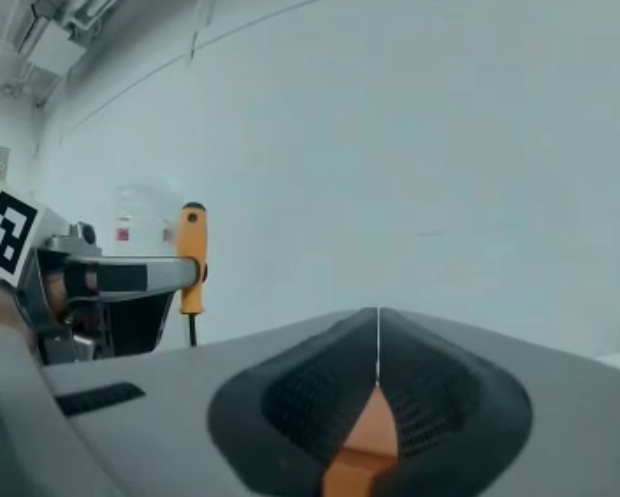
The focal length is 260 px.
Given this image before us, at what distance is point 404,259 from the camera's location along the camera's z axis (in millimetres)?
807

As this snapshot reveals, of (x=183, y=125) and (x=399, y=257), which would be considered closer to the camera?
(x=399, y=257)

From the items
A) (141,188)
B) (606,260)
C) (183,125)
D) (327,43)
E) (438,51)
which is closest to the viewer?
(606,260)

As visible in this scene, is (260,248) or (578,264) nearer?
(578,264)

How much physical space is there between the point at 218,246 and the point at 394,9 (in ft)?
4.058

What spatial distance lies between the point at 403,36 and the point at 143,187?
1318 millimetres

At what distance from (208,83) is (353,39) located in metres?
0.813

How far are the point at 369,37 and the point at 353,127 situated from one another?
1.260 ft

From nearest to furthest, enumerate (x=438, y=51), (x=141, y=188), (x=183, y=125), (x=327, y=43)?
(x=438, y=51) → (x=327, y=43) → (x=141, y=188) → (x=183, y=125)

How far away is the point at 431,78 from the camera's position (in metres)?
0.693

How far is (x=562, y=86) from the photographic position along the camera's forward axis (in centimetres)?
47.7

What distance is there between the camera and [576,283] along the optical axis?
0.553m

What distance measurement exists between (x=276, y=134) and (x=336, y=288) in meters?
0.634

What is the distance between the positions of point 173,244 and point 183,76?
94.1 centimetres

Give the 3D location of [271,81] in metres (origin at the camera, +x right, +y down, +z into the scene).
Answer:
(-0.201, -0.697, 1.016)

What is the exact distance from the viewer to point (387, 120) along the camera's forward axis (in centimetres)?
78.7

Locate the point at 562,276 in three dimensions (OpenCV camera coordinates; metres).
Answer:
(0.721, 0.134, 0.574)

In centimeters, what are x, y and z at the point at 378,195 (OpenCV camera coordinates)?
(21.8, -16.7, 82.9)

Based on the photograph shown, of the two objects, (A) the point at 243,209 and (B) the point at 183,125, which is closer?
(A) the point at 243,209

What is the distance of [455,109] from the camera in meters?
0.670

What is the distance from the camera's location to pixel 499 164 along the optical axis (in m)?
0.628

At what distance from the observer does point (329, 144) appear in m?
0.900

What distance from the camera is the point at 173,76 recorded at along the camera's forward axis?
1387 millimetres
